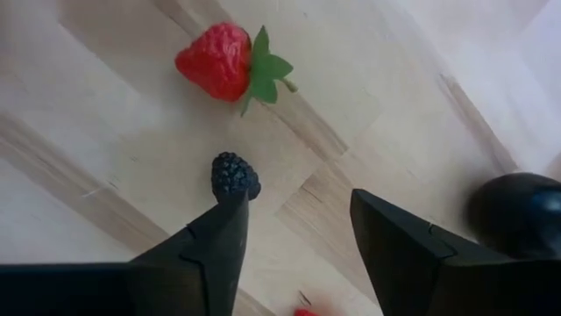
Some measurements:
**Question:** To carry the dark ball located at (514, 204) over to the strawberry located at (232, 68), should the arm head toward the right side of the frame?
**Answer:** no

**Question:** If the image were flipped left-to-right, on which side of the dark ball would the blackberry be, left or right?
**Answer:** right

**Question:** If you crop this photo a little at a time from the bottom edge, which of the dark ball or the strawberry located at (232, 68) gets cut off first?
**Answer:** the dark ball

